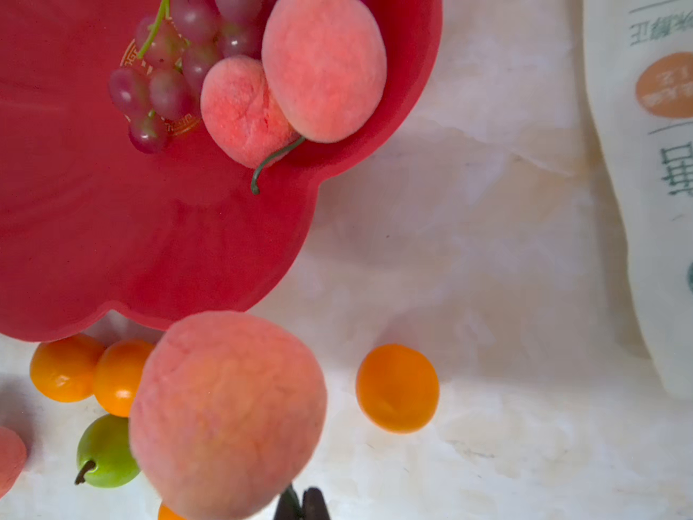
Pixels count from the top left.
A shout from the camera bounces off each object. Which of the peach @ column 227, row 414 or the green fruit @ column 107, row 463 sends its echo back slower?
The green fruit.
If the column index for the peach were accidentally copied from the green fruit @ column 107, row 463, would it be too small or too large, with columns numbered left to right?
Too small.
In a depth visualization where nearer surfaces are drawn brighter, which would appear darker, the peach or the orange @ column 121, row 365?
The orange.
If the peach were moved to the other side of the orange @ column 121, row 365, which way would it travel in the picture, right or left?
Left.
